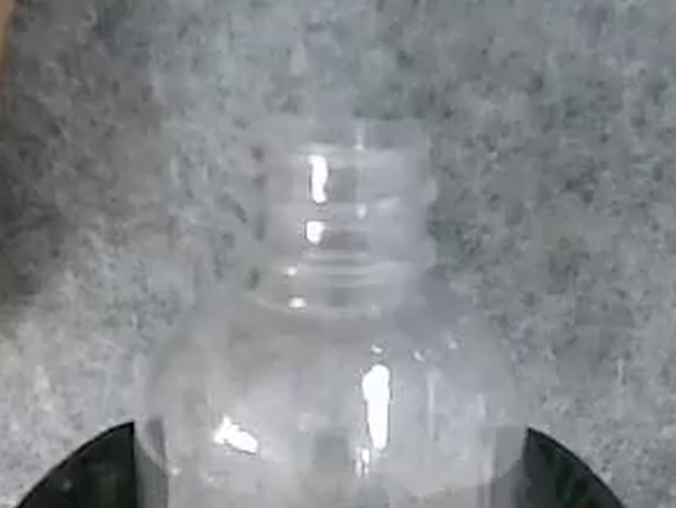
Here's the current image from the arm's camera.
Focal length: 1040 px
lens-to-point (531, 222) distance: 13.5 cm
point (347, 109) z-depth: 13.2 cm
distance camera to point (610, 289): 13.8 cm
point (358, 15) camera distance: 12.9 cm
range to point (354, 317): 11.8 cm
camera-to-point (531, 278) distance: 13.7 cm
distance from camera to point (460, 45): 12.9 cm
